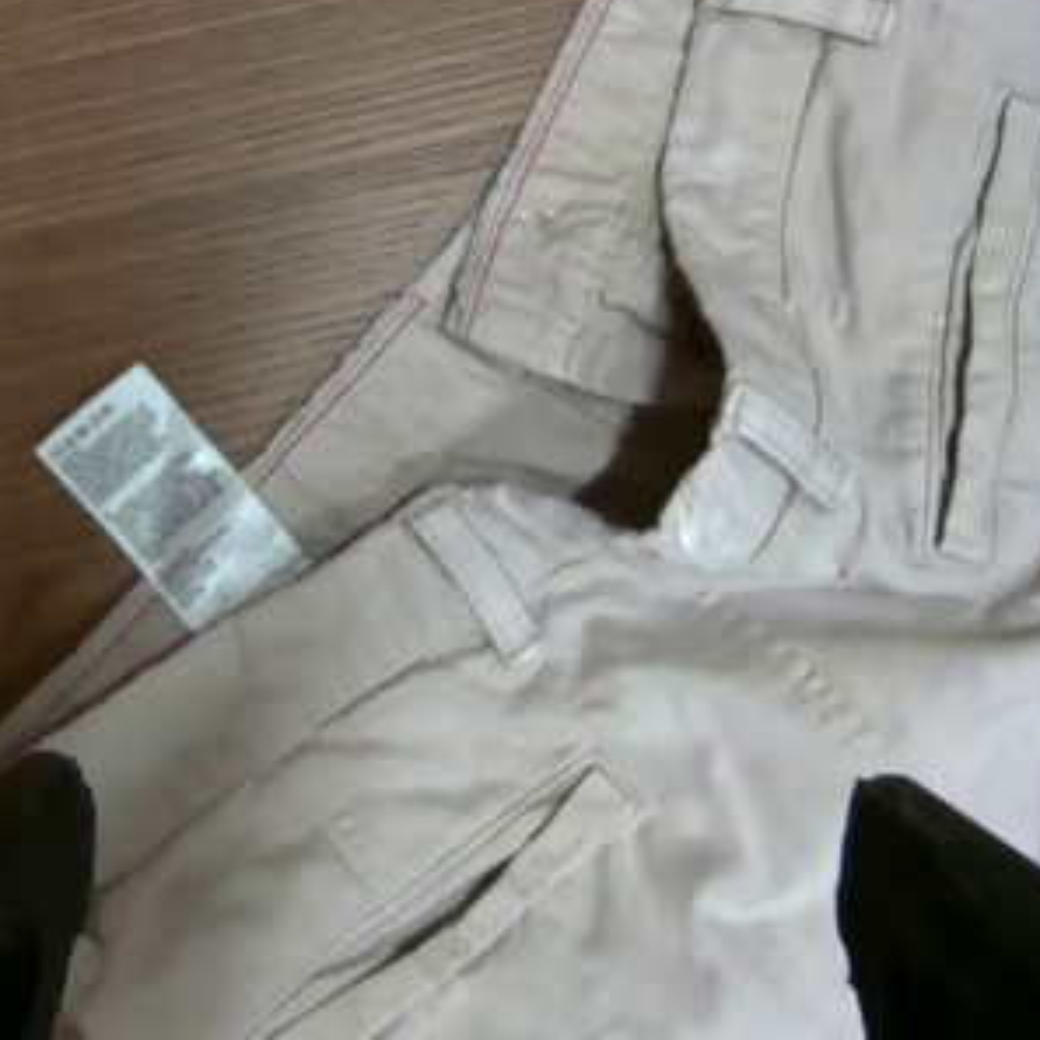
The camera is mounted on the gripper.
**Longest visible extent of the white tag in inches? No need to be exact. Return JSON.**
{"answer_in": 3}

**Does the white tag fit in 3.1 in of space side to side? Return JSON.**
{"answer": true}

